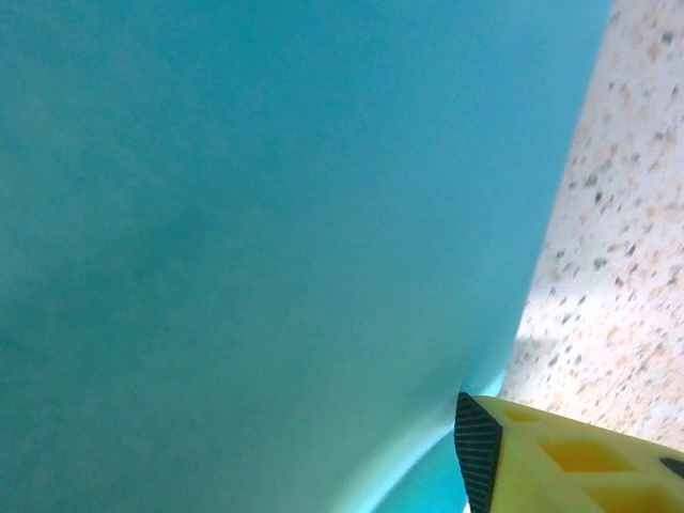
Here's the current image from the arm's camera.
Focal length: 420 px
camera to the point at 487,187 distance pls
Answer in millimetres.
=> ~90 millimetres
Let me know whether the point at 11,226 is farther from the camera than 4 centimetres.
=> Yes
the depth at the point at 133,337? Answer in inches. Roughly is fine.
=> ~3 inches
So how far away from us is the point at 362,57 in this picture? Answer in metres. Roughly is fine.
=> ~0.07 metres
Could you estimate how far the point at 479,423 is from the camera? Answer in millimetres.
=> ~81 millimetres
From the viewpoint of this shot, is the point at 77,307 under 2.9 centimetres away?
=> No
